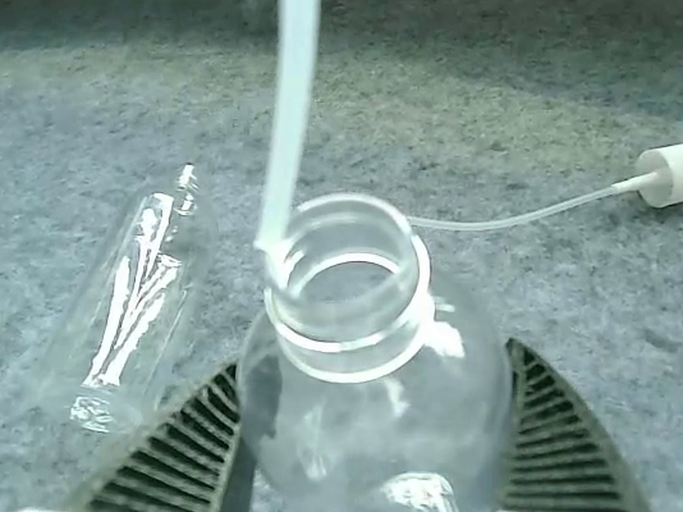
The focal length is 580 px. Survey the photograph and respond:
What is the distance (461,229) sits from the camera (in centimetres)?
24.1

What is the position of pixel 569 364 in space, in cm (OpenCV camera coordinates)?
(7.6, 3.6, 19.5)

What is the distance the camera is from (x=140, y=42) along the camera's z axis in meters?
0.401

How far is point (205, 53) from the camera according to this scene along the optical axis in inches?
14.86

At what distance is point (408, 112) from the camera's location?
0.300m

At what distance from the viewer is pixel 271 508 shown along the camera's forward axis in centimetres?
18.0

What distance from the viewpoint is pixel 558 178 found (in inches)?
9.90

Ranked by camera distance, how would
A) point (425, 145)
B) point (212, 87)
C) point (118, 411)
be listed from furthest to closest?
point (212, 87) > point (425, 145) > point (118, 411)

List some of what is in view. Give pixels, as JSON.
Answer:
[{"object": "thin translucent dip tube", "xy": [289, 87]}, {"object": "clear glass bottle", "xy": [376, 415]}]

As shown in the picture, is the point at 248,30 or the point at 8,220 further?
the point at 248,30

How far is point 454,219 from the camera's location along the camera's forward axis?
24.6 centimetres

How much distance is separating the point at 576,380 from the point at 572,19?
0.768 feet

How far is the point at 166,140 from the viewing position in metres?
0.318

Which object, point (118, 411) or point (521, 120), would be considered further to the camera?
point (521, 120)

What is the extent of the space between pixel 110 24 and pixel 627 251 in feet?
1.274

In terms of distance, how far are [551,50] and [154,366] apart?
0.854 ft

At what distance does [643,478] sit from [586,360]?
3.9cm

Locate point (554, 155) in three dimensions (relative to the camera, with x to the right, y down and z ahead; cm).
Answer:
(9.7, -4.6, 26.1)
